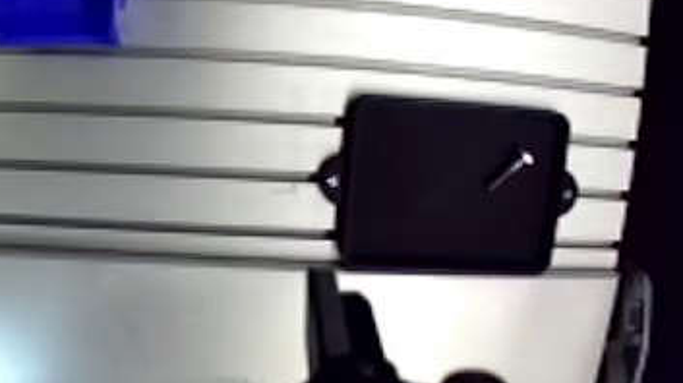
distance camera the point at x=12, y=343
61.6 centimeters

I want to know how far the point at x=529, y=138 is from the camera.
65.4 centimeters

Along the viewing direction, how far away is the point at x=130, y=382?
64.3 centimeters

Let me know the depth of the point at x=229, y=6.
59.5 centimeters

